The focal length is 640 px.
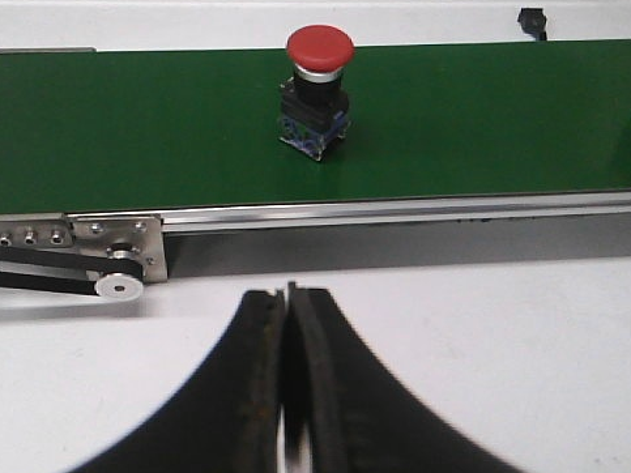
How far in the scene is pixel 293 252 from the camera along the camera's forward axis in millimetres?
443

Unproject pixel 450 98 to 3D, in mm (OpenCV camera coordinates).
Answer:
(93, -96, 443)

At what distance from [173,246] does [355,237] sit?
0.128 meters

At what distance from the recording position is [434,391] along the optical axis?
1.282 feet

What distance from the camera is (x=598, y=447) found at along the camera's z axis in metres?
0.378

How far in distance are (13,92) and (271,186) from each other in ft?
0.626

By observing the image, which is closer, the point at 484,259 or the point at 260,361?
the point at 260,361

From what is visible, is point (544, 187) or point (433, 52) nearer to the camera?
point (544, 187)

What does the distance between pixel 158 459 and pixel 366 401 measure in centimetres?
2.7

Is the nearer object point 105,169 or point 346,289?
point 105,169

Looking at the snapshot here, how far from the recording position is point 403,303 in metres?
0.426

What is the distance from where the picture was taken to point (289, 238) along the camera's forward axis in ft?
1.478

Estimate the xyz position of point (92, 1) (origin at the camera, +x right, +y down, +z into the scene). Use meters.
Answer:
(-0.217, -0.227, 0.600)

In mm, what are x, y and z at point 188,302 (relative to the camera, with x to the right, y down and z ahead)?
(-81, 42, 413)

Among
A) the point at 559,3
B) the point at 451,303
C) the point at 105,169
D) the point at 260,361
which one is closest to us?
the point at 260,361

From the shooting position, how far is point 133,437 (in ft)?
0.229

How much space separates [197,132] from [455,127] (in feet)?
0.557

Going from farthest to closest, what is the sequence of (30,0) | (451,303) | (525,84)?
(30,0) → (525,84) → (451,303)

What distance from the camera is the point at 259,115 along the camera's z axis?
421mm

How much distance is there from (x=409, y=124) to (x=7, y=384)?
0.958ft

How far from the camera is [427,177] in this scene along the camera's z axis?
1.303ft

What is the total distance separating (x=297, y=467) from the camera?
0.337 feet

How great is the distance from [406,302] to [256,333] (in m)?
0.334
